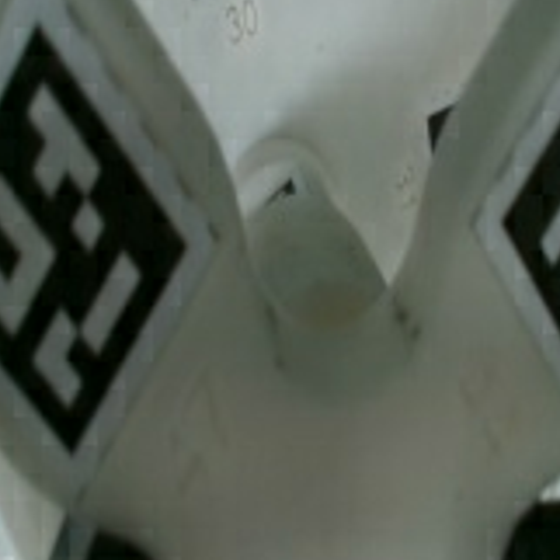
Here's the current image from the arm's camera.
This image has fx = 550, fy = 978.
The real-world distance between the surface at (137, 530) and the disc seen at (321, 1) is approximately 12.5 cm.
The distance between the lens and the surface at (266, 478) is 6.3 cm.
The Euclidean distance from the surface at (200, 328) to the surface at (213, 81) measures 11.8 cm.
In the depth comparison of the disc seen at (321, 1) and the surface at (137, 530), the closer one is the surface at (137, 530).
